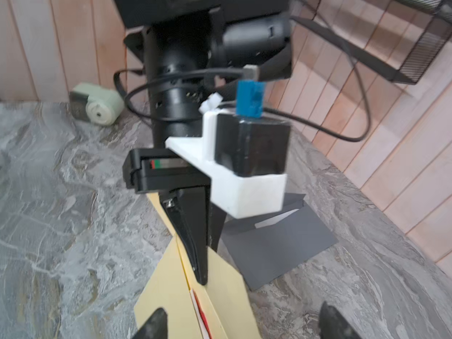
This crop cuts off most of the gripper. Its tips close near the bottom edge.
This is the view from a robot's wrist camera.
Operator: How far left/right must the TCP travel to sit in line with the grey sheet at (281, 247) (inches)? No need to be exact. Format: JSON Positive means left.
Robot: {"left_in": -2}
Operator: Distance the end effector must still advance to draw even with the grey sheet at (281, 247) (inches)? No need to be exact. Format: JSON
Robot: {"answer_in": 11}
